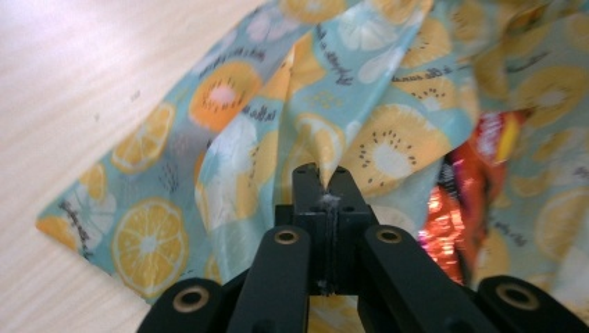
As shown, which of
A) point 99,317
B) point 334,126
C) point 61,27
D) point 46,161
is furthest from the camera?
point 61,27

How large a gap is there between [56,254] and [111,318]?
0.187 ft

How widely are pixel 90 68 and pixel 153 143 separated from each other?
11.4 centimetres

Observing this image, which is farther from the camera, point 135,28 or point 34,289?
point 135,28

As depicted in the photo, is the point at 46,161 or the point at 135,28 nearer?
the point at 46,161

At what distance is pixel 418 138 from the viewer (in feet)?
0.419

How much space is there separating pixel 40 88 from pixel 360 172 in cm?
27.5

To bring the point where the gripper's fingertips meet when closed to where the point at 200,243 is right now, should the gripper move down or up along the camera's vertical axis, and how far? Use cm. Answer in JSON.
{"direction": "down", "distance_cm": 4.1}

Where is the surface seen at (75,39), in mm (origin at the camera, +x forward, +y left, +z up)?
(271, 198, 115)

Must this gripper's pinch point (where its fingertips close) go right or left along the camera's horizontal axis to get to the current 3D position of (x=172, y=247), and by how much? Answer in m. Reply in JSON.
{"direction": "left", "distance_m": 0.086}

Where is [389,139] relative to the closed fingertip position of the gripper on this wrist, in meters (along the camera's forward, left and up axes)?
(0.014, -0.031, 0.019)

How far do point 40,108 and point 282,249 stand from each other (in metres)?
0.270

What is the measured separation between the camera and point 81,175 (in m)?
0.208

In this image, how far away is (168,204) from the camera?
0.643 feet

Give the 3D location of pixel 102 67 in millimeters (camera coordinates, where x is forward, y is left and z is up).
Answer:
(258, 166, 86)

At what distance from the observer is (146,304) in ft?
0.596

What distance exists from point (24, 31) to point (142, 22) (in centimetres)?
10.4

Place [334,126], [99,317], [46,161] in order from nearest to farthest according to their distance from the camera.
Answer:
[334,126]
[99,317]
[46,161]

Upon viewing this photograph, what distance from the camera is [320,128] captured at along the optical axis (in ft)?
0.372

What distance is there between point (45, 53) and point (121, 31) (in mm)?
66

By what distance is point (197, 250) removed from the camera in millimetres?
188

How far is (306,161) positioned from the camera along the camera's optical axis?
125mm

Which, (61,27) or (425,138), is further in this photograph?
(61,27)

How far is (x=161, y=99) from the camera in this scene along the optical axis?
0.244m

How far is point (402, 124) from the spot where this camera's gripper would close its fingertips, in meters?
0.048

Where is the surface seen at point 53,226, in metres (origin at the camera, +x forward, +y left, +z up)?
(0.194, 0.157, -0.039)

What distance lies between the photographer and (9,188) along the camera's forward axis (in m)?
0.209
